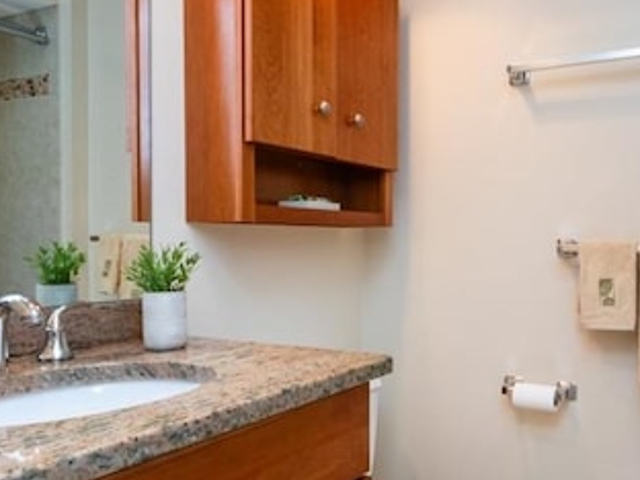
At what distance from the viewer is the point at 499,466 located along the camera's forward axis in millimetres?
1748

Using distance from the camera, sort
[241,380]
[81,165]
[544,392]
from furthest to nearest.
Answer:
[544,392] → [81,165] → [241,380]

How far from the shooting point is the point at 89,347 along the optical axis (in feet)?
4.20

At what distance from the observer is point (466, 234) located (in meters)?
1.82

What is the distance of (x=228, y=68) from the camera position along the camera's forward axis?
133 centimetres

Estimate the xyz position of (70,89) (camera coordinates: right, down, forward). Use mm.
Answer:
(-486, -300, 1324)

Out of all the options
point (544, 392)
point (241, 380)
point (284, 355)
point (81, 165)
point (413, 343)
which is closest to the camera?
point (241, 380)

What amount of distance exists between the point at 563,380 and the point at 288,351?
0.89 metres

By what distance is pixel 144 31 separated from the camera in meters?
1.42

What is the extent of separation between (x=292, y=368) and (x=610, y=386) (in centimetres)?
101

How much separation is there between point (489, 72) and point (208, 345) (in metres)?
1.14

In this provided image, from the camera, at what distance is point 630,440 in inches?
59.5

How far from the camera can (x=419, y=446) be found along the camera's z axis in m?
1.91

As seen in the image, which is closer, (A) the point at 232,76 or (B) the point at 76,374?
(B) the point at 76,374

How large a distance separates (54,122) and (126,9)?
300 millimetres

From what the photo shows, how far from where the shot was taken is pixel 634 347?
4.96 ft

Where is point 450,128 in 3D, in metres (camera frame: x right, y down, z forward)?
(0.41, -0.35, 1.85)

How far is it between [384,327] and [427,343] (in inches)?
6.7

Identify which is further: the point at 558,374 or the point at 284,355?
the point at 558,374

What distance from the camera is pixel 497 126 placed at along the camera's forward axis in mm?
1758

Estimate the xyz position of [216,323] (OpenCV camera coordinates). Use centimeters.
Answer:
(-24, 20, 152)

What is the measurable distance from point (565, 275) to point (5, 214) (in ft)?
4.38

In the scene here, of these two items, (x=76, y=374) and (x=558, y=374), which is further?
(x=558, y=374)
